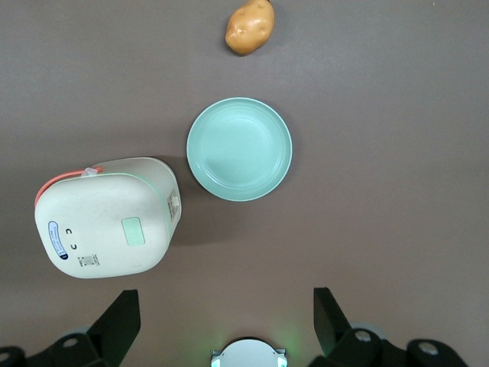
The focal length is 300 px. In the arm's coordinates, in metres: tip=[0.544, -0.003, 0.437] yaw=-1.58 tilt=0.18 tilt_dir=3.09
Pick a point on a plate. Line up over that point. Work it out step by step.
Plate: at (240, 141)
Going straight down, the gripper lands at: (244, 142)
Gap right in the image ~ -0.009 m
Gap up in the image ~ 0.002 m
Image right, in the arm's axes = (cos(yaw), sin(yaw)) = (cos(-1.58), sin(-1.58)) = (-0.009, -1.000)
Image up, in the arm's axes = (-sin(yaw), cos(yaw)) = (1.000, -0.009)
Move = gap right * image right + gap up * image up = -0.009 * (-0.009, -1.000) + 0.002 * (1.000, -0.009) = (0.002, 0.009) m
Goal = tip + move = (0.544, -0.003) + (0.002, 0.009) = (0.546, 0.006) m
Length of the move = sqrt(0.002**2 + 0.009**2) = 0.009 m
Lined up already (within 0.02 m)? 0.009 < 0.02, so yes
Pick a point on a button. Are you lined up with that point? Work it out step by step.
Button: at (131, 225)
Going straight down, the gripper lands at: (244, 142)
Gap right in the image ~ -0.163 m
Gap up in the image ~ -0.086 m
Image right, in the arm's axes = (cos(yaw), sin(yaw)) = (cos(-1.58), sin(-1.58)) = (-0.009, -1.000)
Image up, in the arm's axes = (-sin(yaw), cos(yaw)) = (1.000, -0.009)
Move = gap right * image right + gap up * image up = -0.163 * (-0.009, -1.000) + (-0.086) * (1.000, -0.009) = (-0.085, 0.164) m
Goal = tip + move = (0.544, -0.003) + (-0.085, 0.164) = (0.459, 0.161) m
Length of the move = sqrt((-0.085)**2 + 0.164**2) = 0.185 m
Lined up (within 0.02 m)? 0.185 >= 0.02, so no
